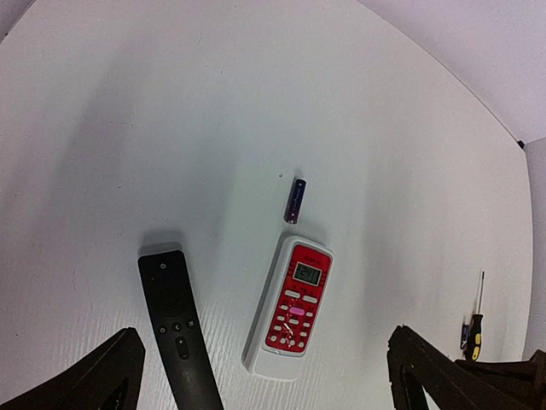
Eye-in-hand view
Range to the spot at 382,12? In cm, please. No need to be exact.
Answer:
45 centimetres
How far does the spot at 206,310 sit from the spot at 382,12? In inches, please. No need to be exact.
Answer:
23 inches
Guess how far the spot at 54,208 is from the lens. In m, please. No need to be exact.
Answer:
0.20 metres
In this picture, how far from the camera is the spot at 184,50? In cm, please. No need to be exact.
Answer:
27 centimetres
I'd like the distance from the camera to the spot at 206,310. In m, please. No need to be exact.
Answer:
0.23 metres
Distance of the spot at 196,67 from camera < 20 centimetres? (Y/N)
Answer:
N
